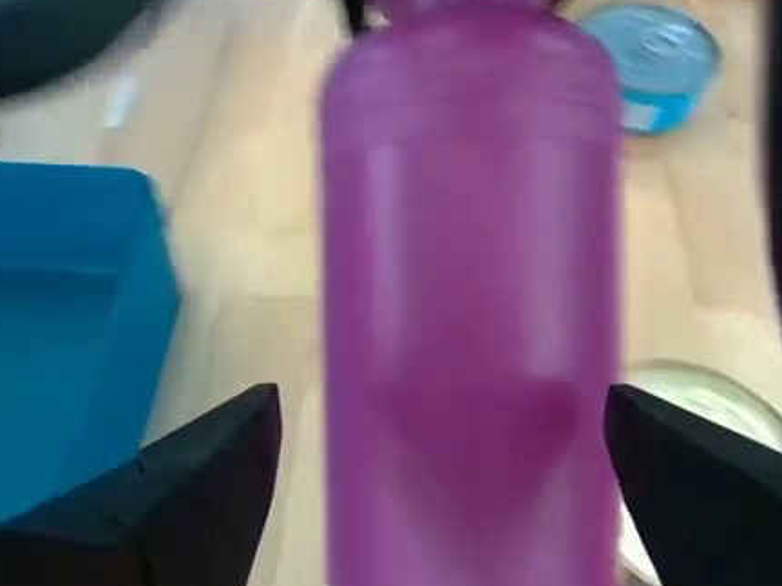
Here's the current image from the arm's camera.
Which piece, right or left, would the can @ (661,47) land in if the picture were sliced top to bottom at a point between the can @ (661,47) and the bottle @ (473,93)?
right
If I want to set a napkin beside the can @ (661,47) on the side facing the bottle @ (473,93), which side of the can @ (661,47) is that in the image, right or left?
left
